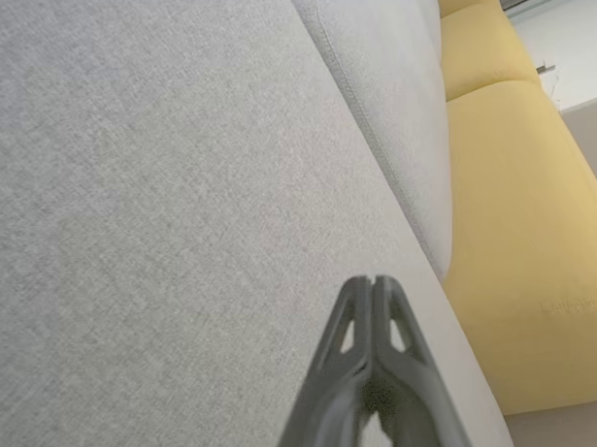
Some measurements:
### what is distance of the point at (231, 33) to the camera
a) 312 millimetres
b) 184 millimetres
a

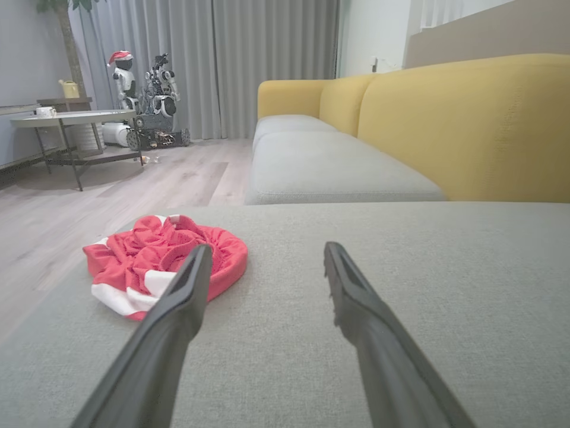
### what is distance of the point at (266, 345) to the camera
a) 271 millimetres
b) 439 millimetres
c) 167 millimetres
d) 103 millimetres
a

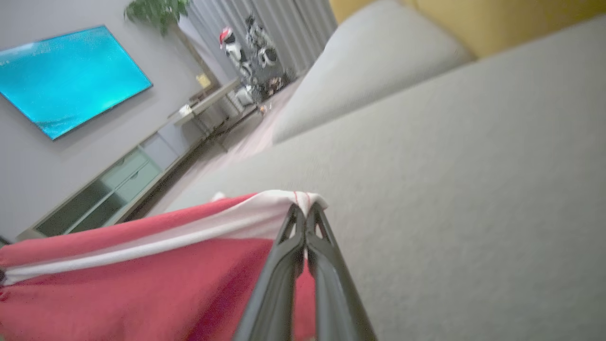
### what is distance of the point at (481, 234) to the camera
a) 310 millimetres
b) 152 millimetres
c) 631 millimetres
b

